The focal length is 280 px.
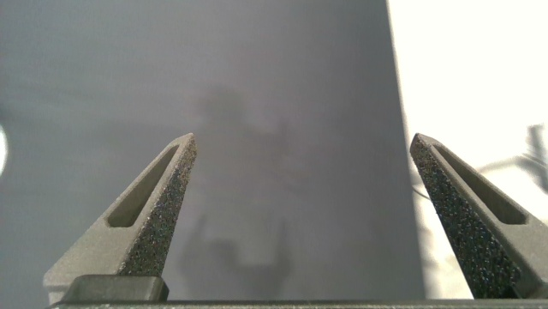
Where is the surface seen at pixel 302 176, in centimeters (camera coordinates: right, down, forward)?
(3.4, 3.0, 38.7)

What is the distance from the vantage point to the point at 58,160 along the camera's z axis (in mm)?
317

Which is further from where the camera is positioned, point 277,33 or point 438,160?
point 277,33

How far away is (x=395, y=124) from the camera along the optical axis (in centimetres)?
45.0

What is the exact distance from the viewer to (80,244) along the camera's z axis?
70 mm

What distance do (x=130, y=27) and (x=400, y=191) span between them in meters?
0.45

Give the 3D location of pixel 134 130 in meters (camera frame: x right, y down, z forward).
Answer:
(-0.179, -0.030, 0.346)

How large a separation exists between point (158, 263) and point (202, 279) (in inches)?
10.45

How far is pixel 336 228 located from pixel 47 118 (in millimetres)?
384

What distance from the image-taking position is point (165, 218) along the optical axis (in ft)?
0.30

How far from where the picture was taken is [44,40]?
345 millimetres

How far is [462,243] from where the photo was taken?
0.09 metres

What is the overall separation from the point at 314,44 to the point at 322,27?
0.122 ft

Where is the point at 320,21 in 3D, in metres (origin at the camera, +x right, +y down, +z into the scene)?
(0.072, -0.223, 0.465)

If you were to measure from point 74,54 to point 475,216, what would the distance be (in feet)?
1.44

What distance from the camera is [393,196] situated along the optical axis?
1.366 feet

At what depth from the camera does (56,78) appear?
0.34 meters

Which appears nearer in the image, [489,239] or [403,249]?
[489,239]

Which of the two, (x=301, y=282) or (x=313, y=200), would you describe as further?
(x=313, y=200)

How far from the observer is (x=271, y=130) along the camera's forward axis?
392 millimetres

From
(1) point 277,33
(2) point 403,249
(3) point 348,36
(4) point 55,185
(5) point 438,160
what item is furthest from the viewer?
(3) point 348,36

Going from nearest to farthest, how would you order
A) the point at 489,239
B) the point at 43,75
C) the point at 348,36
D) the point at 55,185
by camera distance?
the point at 489,239, the point at 55,185, the point at 43,75, the point at 348,36

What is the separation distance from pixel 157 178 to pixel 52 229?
296mm
